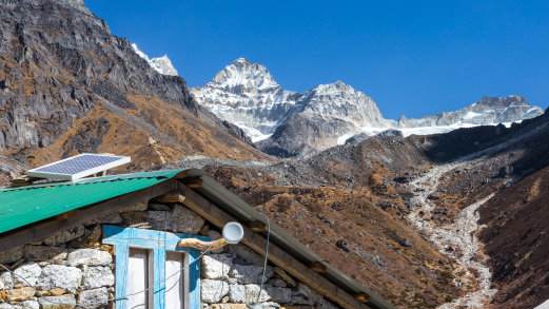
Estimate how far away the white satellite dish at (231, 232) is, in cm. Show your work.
Edges: (233, 221), (233, 244)
Physical size ≈ 26.1 cm
Apparent size = 244 − 221 = 23 px
Focal length ≈ 740 px
Distance from the camera = focal length × physical size / apparent size = 740 × 26.1 / 23 = 839.7 cm
